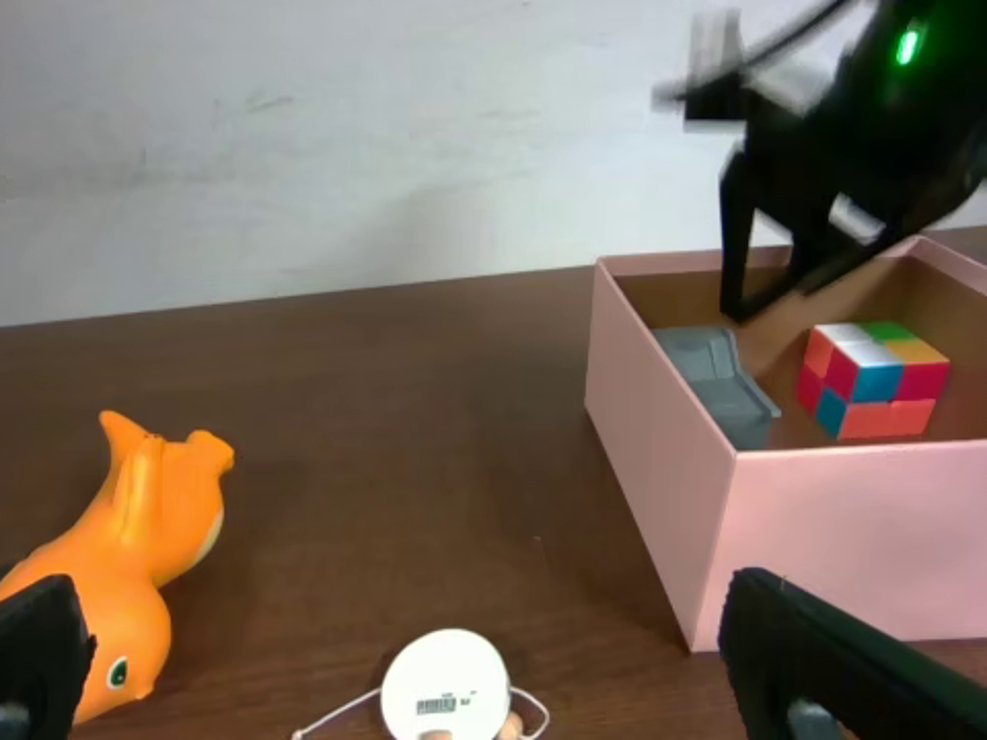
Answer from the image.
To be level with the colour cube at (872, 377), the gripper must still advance 25.5 centimeters.
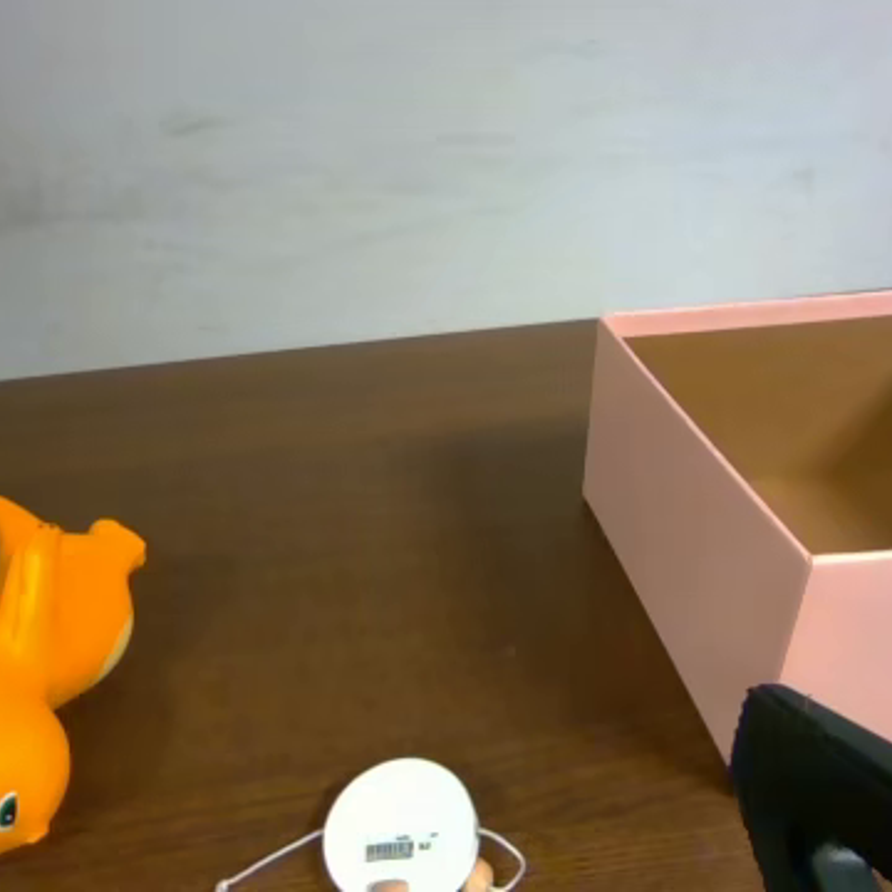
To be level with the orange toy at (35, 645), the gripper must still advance 14.8 centimeters.
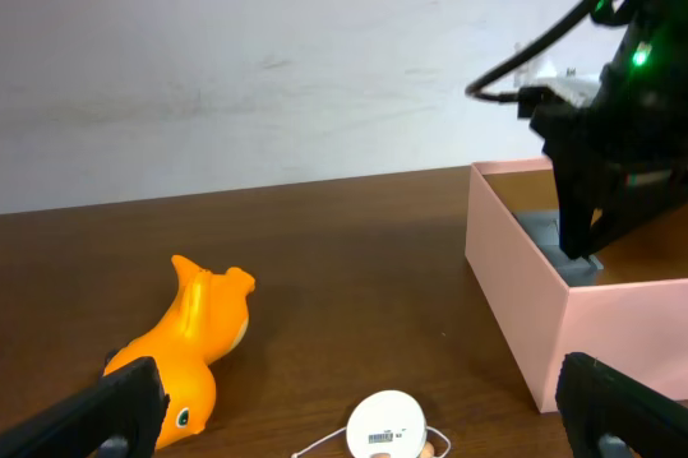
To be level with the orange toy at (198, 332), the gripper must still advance 14.8 centimeters.
